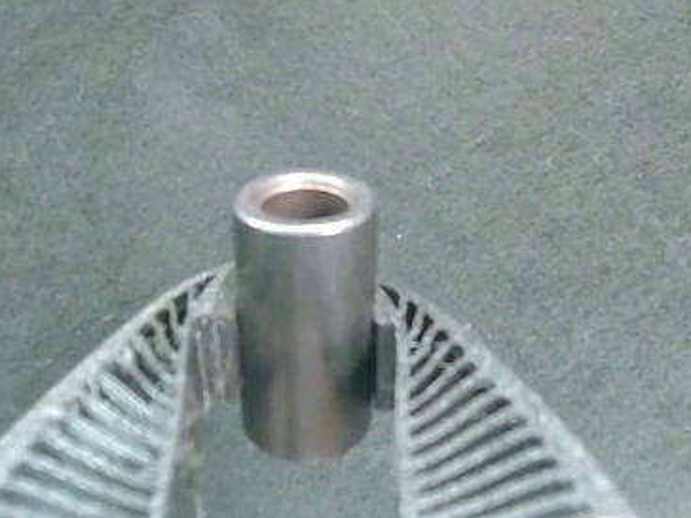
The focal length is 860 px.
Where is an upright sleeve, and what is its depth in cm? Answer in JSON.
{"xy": [304, 310], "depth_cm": 11.0}
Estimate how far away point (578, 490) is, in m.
0.087
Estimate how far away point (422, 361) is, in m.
0.109
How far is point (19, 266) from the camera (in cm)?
19.1
